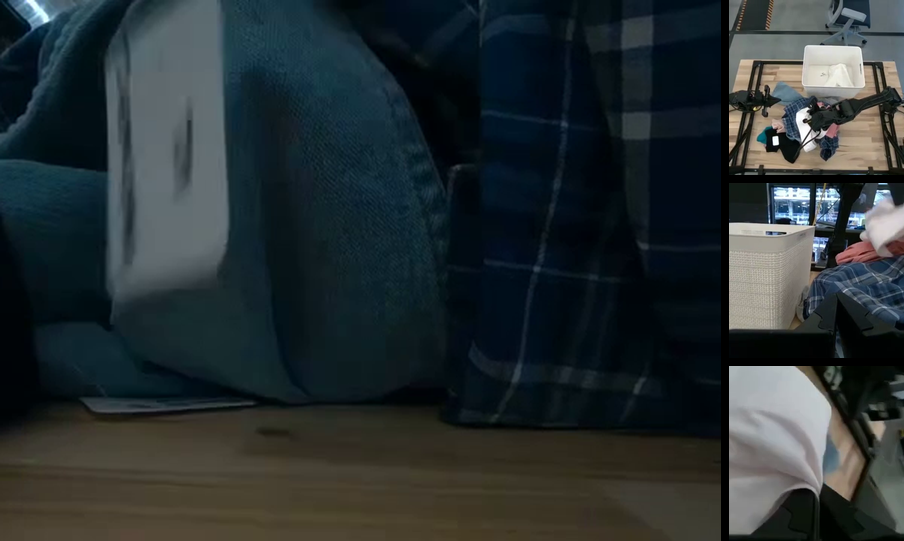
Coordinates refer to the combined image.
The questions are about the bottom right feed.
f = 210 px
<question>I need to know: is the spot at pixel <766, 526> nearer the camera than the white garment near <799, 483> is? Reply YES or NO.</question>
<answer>YES.</answer>
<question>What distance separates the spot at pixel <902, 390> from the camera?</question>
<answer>About 2.348 meters.</answer>
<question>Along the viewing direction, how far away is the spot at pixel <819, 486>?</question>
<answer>About 0.097 meters.</answer>
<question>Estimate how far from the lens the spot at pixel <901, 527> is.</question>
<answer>About 3.184 meters.</answer>
